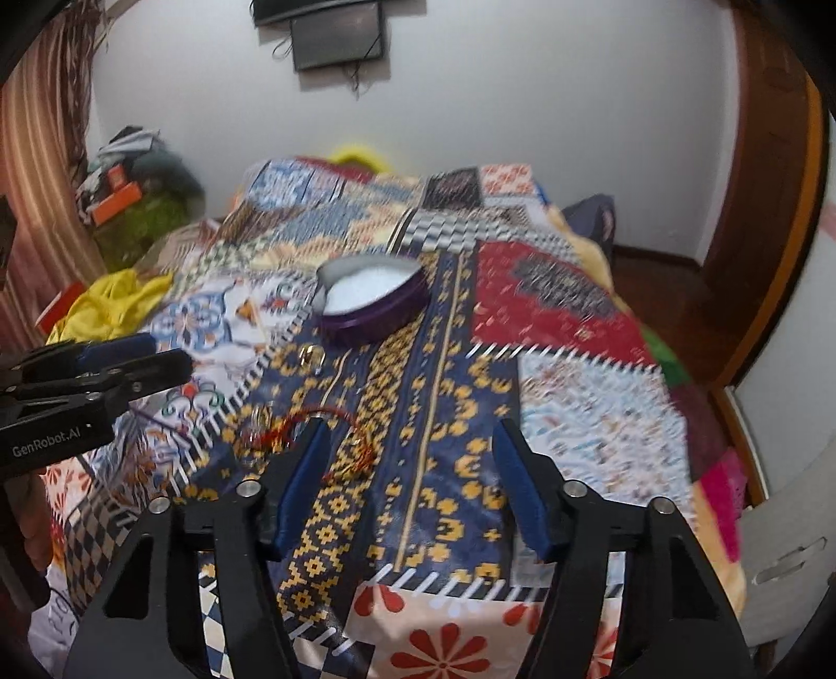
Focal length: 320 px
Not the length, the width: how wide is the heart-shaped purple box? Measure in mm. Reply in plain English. I'd say 94 mm.
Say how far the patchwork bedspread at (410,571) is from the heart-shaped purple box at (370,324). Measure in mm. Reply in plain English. Straight line: 169 mm.
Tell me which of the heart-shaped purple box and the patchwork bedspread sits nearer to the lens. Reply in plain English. the patchwork bedspread
